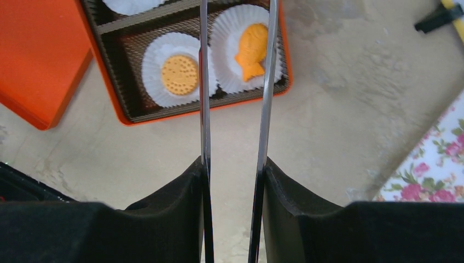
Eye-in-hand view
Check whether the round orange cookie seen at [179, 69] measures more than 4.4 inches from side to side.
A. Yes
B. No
B. No
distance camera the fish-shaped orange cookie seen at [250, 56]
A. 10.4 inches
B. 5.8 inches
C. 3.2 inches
A. 10.4 inches
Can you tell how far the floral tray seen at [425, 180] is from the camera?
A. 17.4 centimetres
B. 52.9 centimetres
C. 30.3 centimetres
C. 30.3 centimetres
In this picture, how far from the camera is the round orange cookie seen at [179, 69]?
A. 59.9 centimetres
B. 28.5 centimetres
B. 28.5 centimetres
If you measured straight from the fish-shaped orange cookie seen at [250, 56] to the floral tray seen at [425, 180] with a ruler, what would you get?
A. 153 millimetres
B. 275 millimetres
B. 275 millimetres
